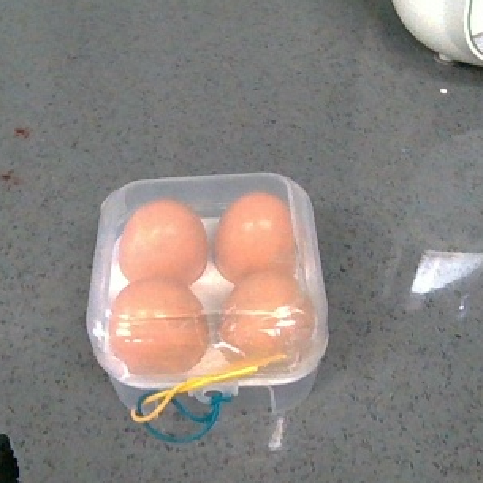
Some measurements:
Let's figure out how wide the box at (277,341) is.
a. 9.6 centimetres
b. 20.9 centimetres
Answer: a.
